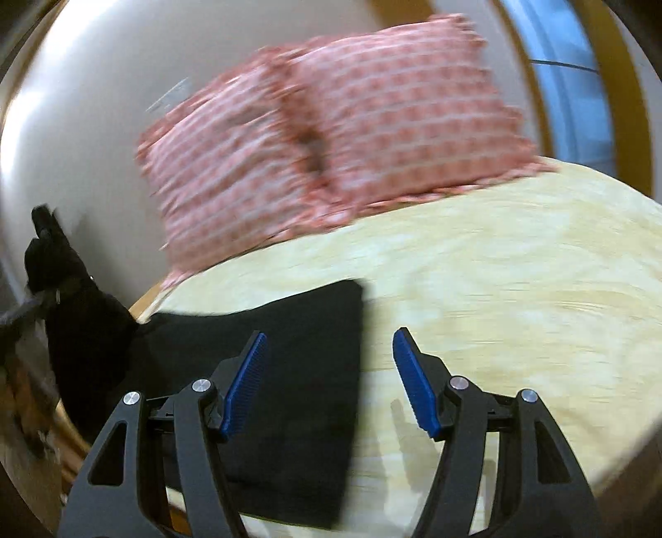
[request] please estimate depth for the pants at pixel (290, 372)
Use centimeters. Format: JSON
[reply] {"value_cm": 17.6}
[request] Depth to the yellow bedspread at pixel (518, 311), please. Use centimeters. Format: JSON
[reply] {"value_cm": 15.1}
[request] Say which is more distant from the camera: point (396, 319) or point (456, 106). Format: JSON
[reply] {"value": "point (456, 106)"}
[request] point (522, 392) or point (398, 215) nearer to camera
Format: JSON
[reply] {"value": "point (522, 392)"}
